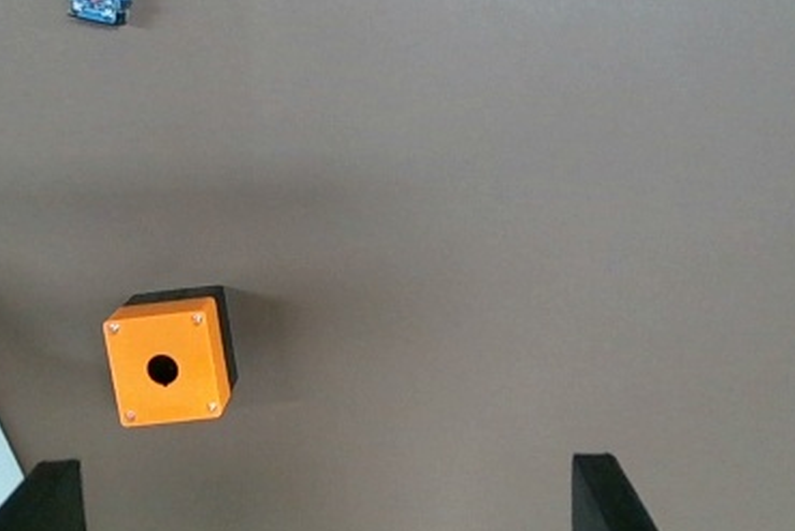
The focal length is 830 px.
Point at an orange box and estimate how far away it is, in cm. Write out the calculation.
Position in the image: (170, 349)
Opposite edges: (163, 293), (178, 419)
Size in the image = sqrt((178 - 163)^2 + (419 - 293)^2) = 127 px
Physical size ≈ 8.9 cm
Depth = focal length * physical size / size in the image = 830 * 8.9 / 127 = 58.2 cm
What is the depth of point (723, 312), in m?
0.622
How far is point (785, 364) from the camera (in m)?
0.627
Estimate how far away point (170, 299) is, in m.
0.612
